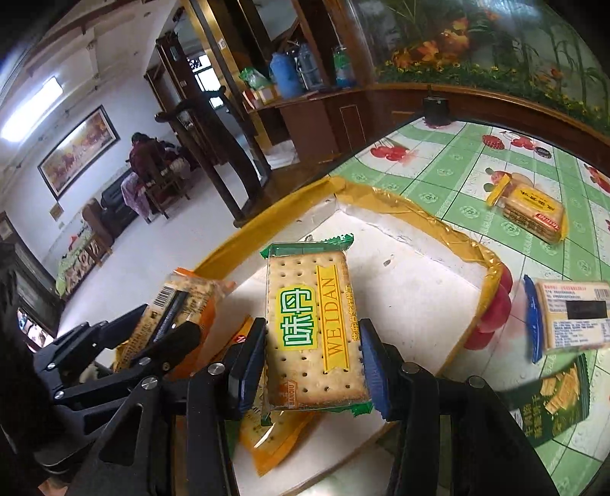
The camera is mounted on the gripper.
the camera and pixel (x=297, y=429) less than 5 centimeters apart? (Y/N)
N
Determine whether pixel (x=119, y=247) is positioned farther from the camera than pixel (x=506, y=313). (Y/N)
Y
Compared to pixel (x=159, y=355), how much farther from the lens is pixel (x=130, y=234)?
272.8 centimeters
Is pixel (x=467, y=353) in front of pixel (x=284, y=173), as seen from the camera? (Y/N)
Y
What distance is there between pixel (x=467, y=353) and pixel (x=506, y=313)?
4.6 centimeters
